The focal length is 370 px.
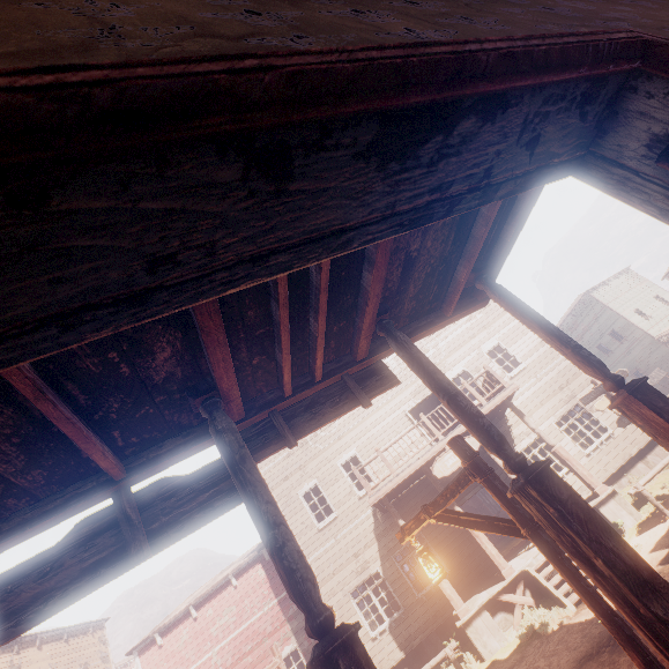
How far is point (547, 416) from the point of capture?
1437 centimetres

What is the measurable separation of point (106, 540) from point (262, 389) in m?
1.83

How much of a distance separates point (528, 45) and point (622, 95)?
44 cm

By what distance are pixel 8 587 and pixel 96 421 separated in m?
1.43

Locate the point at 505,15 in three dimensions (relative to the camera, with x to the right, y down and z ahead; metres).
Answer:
(0.77, -1.44, 1.69)

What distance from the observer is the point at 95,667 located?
20436 mm

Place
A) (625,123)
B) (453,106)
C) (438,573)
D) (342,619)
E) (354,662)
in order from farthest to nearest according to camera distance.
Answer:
(342,619) > (438,573) > (354,662) > (625,123) > (453,106)

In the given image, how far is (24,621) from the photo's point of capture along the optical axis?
275 cm

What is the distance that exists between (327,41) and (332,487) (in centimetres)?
1556

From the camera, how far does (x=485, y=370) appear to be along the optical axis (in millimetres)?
12706

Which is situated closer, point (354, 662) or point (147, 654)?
point (354, 662)

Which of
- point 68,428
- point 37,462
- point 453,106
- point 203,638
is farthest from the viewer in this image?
point 203,638

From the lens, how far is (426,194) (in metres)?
0.82

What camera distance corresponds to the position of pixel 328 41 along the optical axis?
111cm

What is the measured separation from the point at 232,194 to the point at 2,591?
398 centimetres

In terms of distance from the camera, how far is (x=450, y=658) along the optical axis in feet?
27.9

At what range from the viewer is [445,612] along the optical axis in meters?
12.0

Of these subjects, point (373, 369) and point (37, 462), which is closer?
point (37, 462)

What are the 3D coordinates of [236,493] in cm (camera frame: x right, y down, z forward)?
(-92, 149, 344)

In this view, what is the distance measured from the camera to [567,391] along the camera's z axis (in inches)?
577

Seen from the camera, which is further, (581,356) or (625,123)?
(581,356)

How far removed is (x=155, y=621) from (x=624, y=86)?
100 m

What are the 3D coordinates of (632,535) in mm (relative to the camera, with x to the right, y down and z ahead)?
(7818, 5280, 9343)
